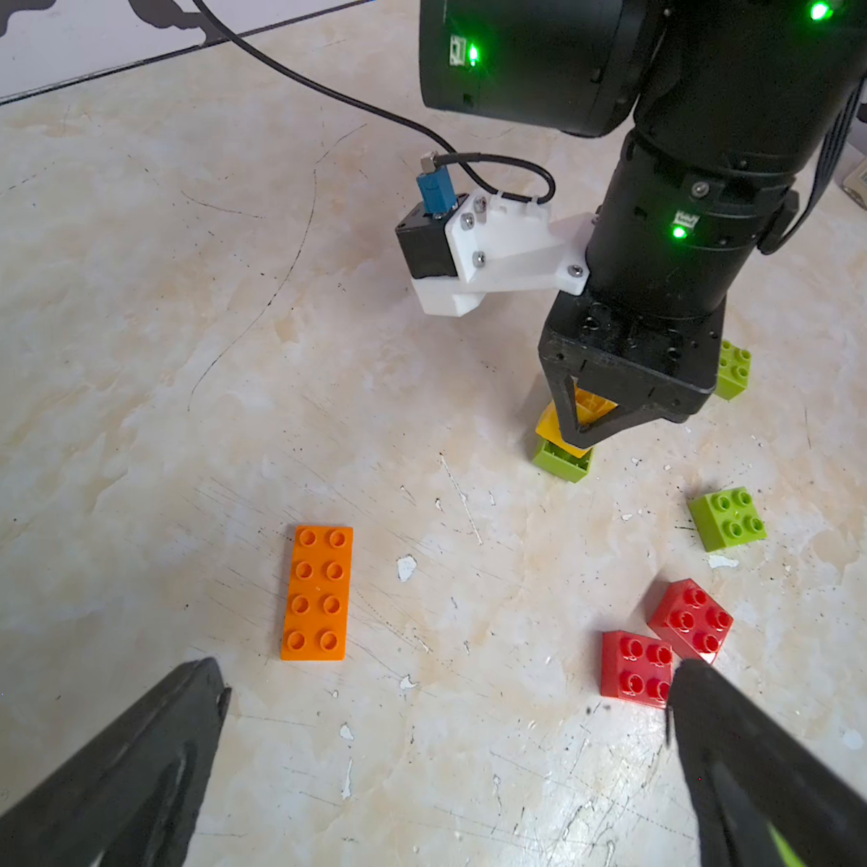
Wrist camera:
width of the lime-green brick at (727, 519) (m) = 0.04
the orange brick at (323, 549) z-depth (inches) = 10
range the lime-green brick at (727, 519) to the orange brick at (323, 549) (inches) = 10
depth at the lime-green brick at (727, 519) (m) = 0.30
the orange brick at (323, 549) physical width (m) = 0.03
